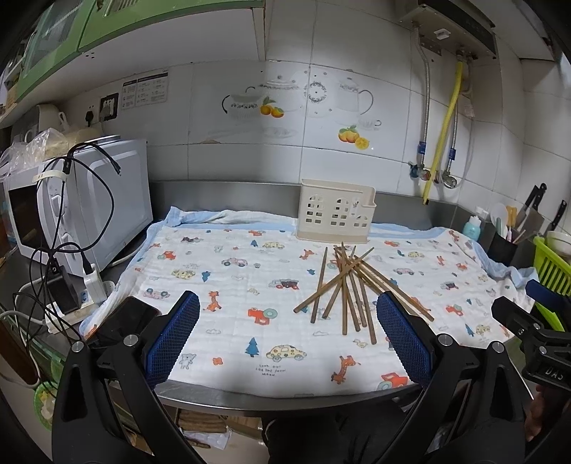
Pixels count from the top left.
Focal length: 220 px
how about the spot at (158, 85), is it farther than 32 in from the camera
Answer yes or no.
no
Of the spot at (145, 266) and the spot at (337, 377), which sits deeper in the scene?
the spot at (145, 266)
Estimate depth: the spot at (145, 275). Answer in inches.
13.9 in
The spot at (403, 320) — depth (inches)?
3.2 in
